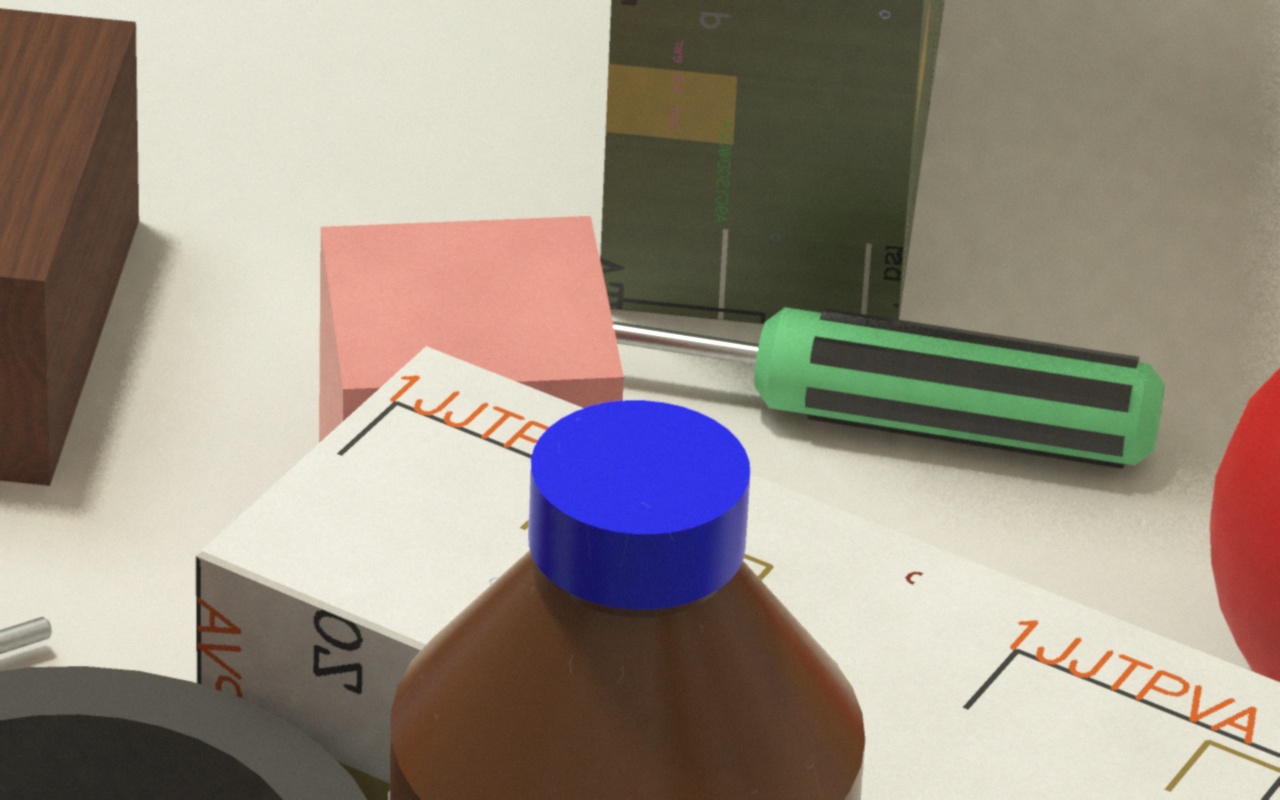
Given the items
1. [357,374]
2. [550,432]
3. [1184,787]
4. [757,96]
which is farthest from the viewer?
[757,96]

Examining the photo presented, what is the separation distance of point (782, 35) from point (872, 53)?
1.6 cm

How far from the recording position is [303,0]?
3.817ft

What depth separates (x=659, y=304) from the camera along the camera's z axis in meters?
1.081

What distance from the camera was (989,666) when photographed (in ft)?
2.933

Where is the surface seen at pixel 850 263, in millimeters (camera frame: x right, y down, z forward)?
(38, -25, 1070)

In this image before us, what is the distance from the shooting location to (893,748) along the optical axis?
87.7 centimetres

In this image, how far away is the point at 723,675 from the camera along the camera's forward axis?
31.51 inches

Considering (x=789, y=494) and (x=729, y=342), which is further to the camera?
(x=729, y=342)

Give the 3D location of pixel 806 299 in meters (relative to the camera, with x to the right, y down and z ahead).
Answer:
(0.031, -0.018, 1.076)

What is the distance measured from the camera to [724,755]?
2.625 feet

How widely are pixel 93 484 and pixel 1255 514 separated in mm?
212

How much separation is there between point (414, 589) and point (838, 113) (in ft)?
0.598

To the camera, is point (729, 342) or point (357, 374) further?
point (729, 342)

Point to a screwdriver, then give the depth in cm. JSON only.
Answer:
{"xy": [942, 383], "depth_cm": 104.3}

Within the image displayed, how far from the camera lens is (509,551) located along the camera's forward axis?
0.912 metres

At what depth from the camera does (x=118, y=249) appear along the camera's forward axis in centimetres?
108.0

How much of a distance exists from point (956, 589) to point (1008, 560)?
0.395ft
